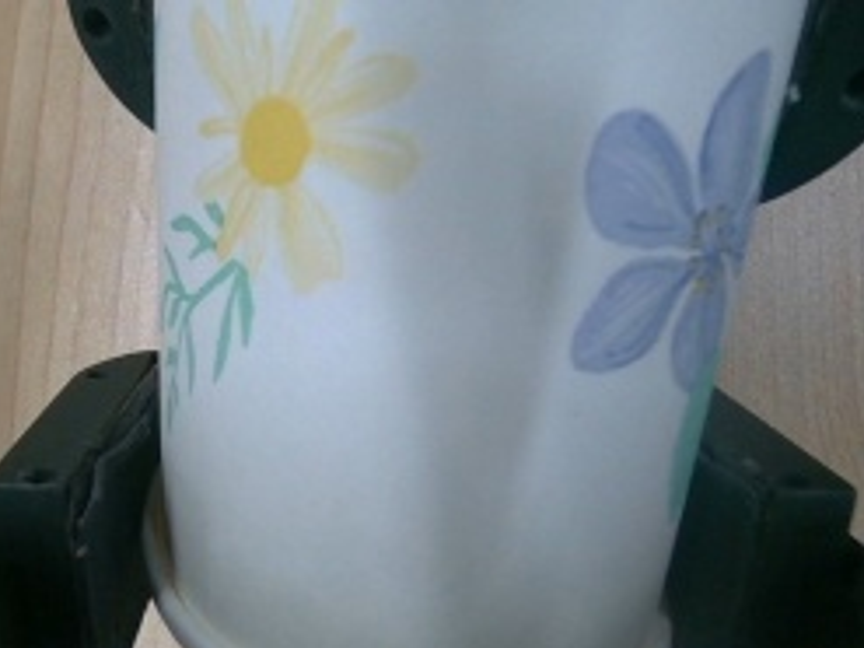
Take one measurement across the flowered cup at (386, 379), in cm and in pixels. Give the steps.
Physical size ≈ 4.3 cm
Endpoints: (162, 375), (707, 386)
Apparent size = √((707 − 162)² + (386 − 375)²) = 545 px
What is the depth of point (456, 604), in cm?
5.5
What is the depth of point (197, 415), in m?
0.061
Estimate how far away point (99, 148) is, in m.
0.177
